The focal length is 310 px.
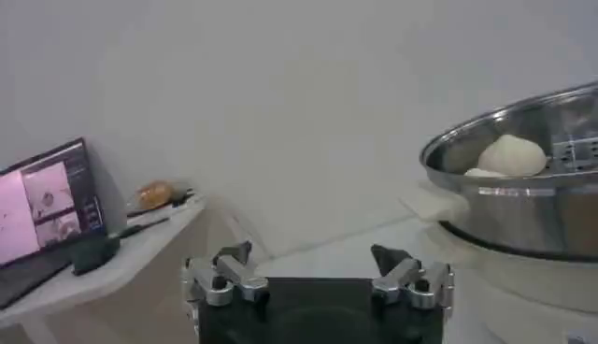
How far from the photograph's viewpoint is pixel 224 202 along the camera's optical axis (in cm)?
77.6

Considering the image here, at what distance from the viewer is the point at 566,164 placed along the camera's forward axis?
1.277 ft

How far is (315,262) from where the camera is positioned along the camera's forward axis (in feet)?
2.302

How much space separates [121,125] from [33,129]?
9.96 inches

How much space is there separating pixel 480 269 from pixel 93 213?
0.830 metres

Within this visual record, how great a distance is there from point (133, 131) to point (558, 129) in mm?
839

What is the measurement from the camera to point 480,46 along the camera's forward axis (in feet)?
1.974

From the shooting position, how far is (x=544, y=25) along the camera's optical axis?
0.571 m

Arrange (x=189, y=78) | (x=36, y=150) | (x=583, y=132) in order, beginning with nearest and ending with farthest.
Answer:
(x=583, y=132)
(x=189, y=78)
(x=36, y=150)

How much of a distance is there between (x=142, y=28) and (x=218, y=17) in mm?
184

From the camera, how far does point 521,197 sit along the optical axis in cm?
24.9

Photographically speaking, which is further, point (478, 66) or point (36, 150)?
point (36, 150)

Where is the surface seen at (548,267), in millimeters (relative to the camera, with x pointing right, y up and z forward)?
(214, -81, 260)

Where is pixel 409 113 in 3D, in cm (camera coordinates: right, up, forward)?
(24.2, 12.6, 66.0)

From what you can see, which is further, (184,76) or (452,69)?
(184,76)

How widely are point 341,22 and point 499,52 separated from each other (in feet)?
1.034

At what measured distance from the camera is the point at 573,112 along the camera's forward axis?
0.407m

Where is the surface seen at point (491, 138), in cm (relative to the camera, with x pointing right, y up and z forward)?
(28.1, 4.9, 44.3)

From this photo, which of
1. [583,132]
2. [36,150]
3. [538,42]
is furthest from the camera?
[36,150]

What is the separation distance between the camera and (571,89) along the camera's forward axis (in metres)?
0.410

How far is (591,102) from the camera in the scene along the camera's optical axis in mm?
397

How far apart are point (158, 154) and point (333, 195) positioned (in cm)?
44.5
